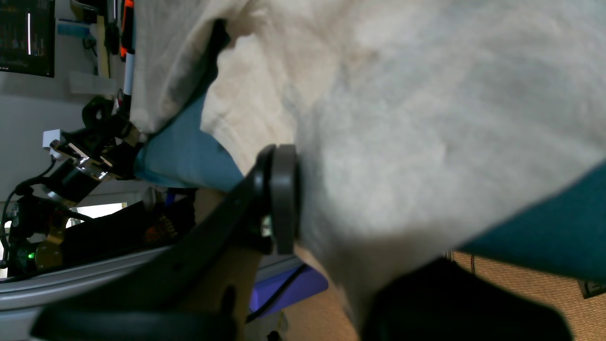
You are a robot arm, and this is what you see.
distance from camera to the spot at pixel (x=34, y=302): 21.1 centimeters
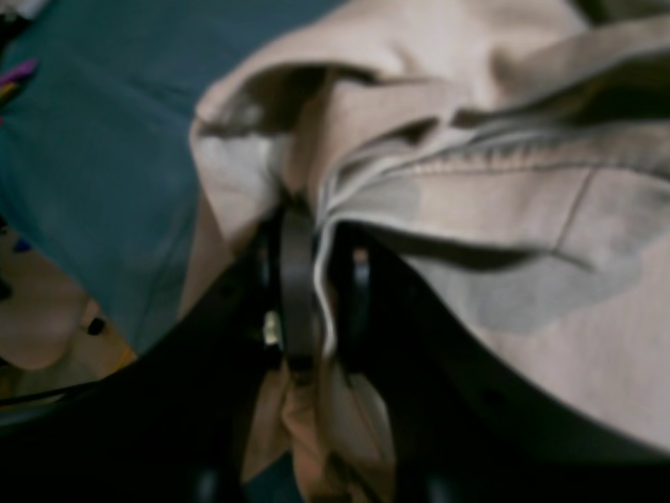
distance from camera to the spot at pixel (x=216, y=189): 11.7 centimeters
